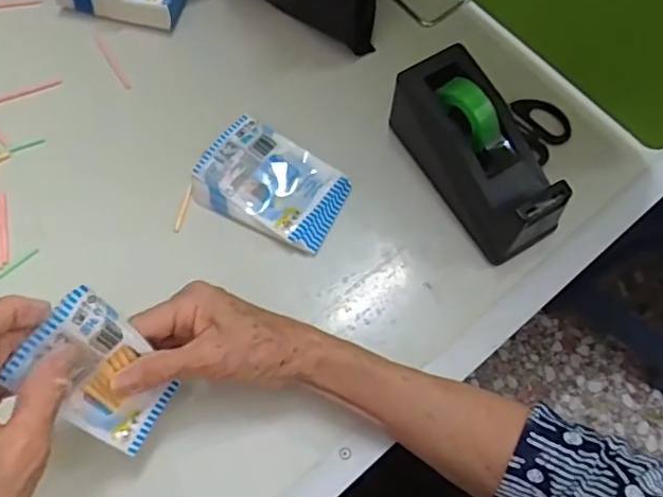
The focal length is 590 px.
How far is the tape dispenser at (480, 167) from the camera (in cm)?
43.9
